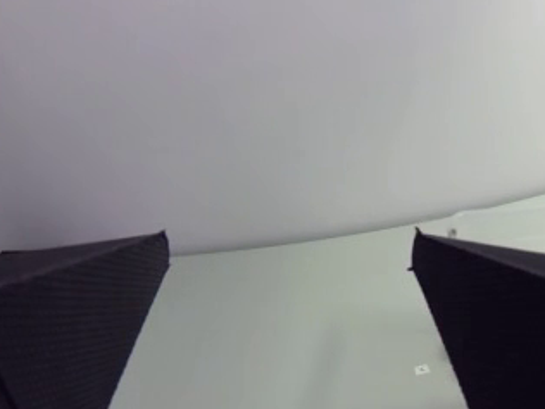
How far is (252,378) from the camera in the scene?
506 mm

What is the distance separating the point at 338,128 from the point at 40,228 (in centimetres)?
74.3

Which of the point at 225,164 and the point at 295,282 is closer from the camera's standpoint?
the point at 295,282

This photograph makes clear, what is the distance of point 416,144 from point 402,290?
292 mm

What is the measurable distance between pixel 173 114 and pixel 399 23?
1.491 feet

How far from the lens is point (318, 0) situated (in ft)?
2.00

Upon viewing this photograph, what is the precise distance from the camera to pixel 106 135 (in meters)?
0.73

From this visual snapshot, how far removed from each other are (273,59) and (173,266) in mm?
465

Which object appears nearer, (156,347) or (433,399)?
(433,399)

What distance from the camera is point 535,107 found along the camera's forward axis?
2.219ft

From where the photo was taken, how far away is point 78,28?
2.088ft

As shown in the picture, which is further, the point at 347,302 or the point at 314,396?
the point at 347,302

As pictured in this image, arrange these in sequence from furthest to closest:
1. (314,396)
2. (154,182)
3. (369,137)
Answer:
(154,182)
(369,137)
(314,396)

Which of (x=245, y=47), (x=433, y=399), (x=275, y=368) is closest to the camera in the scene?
(x=433, y=399)

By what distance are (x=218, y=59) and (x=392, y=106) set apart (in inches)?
13.18

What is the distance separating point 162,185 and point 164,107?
6.40 inches

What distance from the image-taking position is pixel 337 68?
2.172ft

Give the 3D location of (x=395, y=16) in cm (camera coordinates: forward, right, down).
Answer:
(61.3, 22.1, -33.0)

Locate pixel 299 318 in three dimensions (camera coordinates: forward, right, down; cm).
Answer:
(60.4, 4.1, 18.2)

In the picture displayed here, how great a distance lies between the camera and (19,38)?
0.64 meters

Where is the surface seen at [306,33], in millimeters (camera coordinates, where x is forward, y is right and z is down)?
(636, 58, -297)

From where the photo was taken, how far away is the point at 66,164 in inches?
30.22

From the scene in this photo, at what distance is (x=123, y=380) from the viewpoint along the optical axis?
0.52 meters
